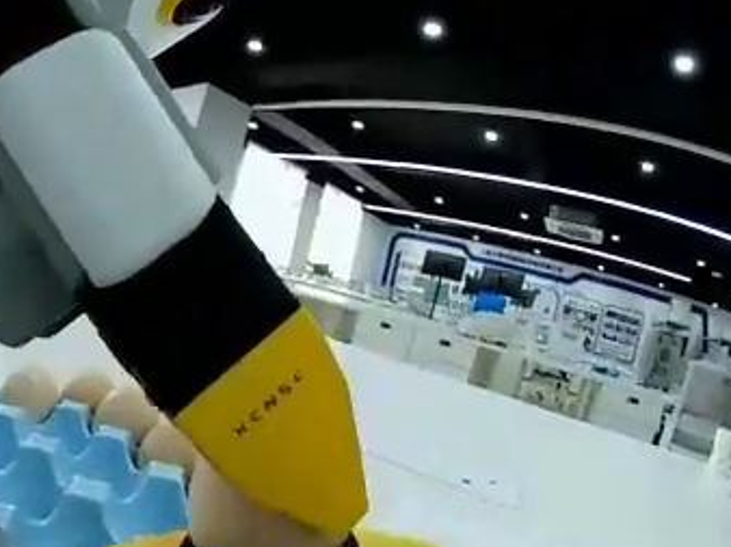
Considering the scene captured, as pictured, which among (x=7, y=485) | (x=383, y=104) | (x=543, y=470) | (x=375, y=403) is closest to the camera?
(x=7, y=485)

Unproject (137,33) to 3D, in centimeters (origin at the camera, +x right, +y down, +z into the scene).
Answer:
(-6.0, -7.0, 10.4)

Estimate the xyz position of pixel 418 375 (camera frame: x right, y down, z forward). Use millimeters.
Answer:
(118, 214, 962)

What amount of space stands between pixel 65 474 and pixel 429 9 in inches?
133.37

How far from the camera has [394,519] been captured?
298mm

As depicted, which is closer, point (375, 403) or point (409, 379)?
point (375, 403)

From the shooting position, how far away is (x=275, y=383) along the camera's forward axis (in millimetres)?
65

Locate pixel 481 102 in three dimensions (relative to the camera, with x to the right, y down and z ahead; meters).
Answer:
(1.114, -1.566, 3.927)

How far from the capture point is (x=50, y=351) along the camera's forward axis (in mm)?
428

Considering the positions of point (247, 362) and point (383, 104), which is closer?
point (247, 362)

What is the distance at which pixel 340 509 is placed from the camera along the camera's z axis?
0.250 feet

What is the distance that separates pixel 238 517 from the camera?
0.08 metres

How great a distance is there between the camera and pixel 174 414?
2.23 inches

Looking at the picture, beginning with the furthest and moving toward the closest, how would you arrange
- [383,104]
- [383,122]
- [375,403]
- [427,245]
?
[427,245]
[383,122]
[383,104]
[375,403]

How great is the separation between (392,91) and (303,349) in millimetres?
4490

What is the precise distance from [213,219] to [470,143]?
207.62 inches

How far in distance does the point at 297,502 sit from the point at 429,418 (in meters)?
0.58

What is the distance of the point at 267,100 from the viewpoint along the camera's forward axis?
488.7cm

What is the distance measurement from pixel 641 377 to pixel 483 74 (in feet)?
8.53

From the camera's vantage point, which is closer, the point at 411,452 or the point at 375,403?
the point at 411,452

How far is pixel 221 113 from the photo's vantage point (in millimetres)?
4462

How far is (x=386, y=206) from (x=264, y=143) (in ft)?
6.18

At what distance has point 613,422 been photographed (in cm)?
226.2
